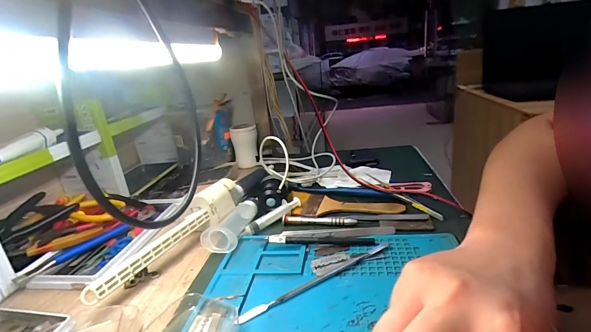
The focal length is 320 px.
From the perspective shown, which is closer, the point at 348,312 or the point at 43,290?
the point at 348,312

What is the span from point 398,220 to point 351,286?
130 millimetres

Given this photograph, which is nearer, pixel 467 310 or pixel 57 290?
pixel 467 310

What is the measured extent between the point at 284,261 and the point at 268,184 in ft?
0.438

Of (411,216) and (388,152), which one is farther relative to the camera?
(388,152)

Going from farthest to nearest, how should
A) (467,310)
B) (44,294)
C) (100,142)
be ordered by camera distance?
(100,142) > (44,294) > (467,310)

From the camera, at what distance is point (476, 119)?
3.597ft

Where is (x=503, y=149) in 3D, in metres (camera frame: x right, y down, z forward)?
(0.212, -0.017, 0.327)

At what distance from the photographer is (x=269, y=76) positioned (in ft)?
2.012

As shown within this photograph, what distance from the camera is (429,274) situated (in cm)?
18.8

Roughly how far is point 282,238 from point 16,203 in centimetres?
42.8

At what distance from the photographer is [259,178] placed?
0.503 m

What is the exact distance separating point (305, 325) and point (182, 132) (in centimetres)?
43.9

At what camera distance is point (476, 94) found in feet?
3.363

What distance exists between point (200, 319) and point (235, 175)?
1.286ft

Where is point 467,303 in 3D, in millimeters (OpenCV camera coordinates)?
(86, 69, 161)

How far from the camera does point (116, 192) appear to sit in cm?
50.8

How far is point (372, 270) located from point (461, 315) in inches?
6.11

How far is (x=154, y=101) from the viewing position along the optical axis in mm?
548

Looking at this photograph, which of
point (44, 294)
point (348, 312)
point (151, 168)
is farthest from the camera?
point (151, 168)

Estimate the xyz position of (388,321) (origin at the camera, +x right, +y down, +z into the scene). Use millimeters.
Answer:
(52, 86, 179)

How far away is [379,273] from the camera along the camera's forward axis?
0.306m

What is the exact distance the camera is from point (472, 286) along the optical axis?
0.555ft
